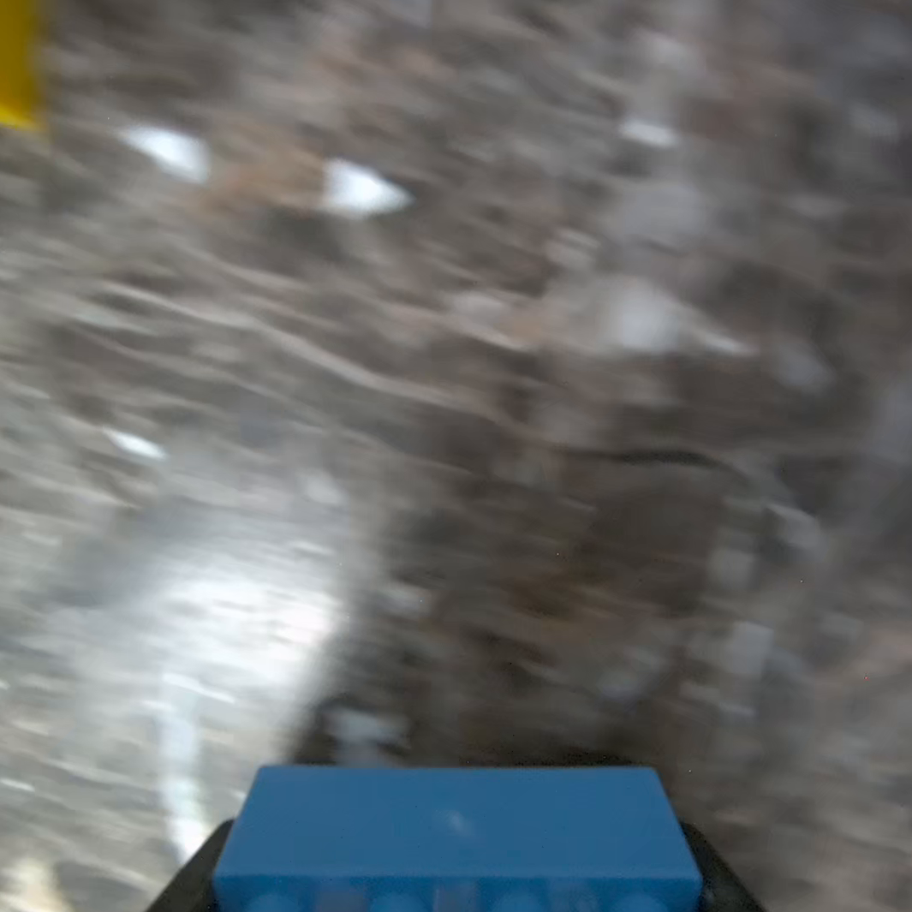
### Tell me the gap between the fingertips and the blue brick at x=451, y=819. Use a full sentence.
The blue brick at x=451, y=819 sits 1.7 cm from the gripper's fingertips.

